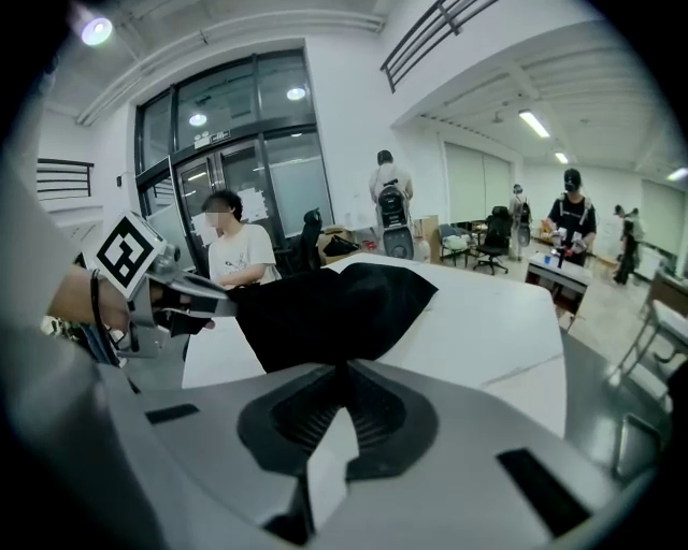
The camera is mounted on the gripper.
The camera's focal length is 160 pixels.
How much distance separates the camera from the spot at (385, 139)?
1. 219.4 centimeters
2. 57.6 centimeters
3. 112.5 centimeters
1
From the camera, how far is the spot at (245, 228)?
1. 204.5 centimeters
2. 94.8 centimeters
2
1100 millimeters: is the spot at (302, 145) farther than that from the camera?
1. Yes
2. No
1
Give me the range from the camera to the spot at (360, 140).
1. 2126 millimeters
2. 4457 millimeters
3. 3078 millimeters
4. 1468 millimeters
1
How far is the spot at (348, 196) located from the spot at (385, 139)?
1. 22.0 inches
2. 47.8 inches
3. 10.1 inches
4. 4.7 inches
2
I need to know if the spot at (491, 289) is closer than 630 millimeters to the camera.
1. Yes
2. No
1
